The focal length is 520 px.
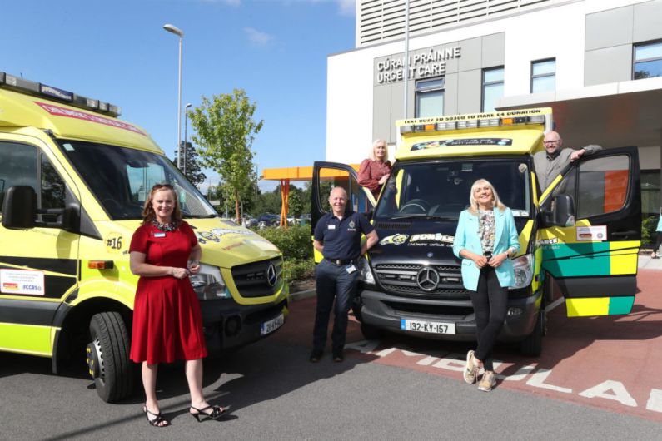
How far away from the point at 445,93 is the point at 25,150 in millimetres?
19466

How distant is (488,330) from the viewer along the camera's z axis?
447 centimetres

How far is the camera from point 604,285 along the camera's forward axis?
18.8ft

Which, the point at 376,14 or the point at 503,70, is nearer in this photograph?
the point at 503,70

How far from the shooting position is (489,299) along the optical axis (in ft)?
14.8

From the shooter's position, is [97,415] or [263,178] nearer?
[97,415]

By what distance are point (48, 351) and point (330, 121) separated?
21645 mm

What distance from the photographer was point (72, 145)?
460cm

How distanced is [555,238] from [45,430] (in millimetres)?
5179

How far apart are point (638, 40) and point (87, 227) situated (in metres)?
19.1

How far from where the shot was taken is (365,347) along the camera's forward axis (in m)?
5.93

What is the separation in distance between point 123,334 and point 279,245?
6.62m

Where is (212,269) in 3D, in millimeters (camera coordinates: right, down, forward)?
(-950, 391, 4188)

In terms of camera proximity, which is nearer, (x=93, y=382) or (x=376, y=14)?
(x=93, y=382)

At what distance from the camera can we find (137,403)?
4211 millimetres

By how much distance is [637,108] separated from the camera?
14.4 metres

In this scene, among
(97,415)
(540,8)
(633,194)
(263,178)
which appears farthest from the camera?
(263,178)

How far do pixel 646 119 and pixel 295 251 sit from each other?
462 inches

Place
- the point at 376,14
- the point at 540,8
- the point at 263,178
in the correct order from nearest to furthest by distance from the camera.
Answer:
the point at 540,8 < the point at 263,178 < the point at 376,14

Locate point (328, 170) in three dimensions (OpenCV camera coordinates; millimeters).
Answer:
(-34, -695, 7191)

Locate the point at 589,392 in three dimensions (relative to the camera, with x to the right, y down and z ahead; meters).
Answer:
(2.26, 1.50, 4.54)

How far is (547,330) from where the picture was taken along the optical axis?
6746 millimetres

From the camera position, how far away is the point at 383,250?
534cm
